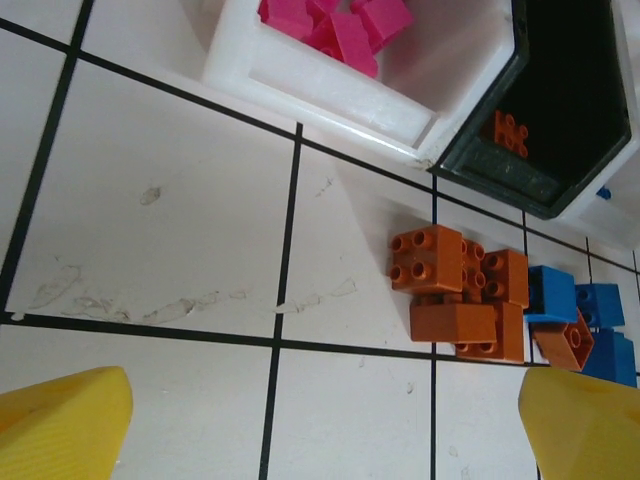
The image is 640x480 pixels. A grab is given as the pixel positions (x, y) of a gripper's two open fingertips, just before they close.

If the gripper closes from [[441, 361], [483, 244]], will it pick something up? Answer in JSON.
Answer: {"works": true}

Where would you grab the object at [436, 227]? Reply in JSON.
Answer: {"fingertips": [[439, 366], [452, 225]]}

